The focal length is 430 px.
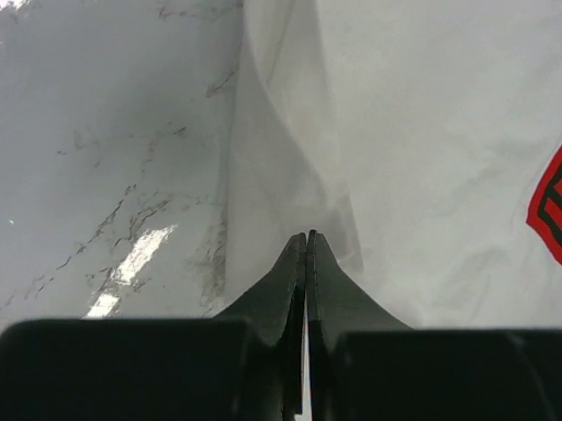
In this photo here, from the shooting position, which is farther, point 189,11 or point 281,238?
point 281,238

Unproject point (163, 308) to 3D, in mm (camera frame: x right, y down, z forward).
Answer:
(-49, 41, 185)

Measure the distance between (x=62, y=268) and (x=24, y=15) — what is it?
8.6cm

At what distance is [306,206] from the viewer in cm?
19.3

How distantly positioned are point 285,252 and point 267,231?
0.066m

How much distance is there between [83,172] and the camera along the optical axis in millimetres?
155

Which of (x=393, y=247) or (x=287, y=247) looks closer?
(x=287, y=247)

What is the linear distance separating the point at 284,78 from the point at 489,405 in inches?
6.22

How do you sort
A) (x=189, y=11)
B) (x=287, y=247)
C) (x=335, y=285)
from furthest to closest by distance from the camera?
(x=189, y=11) > (x=287, y=247) > (x=335, y=285)

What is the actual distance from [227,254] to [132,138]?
0.206ft

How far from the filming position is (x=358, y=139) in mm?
196

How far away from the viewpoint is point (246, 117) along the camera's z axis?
0.171 metres

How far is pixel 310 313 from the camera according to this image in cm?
8.5

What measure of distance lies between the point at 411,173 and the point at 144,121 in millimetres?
130

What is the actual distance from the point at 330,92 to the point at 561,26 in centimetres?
15.3

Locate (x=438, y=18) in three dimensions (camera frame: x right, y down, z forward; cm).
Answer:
(7.3, -9.0, 19.1)

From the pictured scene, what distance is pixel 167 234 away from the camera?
17.4cm

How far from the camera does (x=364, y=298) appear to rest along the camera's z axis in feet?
0.298

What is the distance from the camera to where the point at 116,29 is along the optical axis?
14.3 cm

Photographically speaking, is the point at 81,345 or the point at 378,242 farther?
the point at 378,242

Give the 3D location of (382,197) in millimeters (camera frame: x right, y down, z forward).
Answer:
(51, -6, 213)

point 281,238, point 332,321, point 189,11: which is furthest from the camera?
point 281,238

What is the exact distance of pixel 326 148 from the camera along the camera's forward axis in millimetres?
189
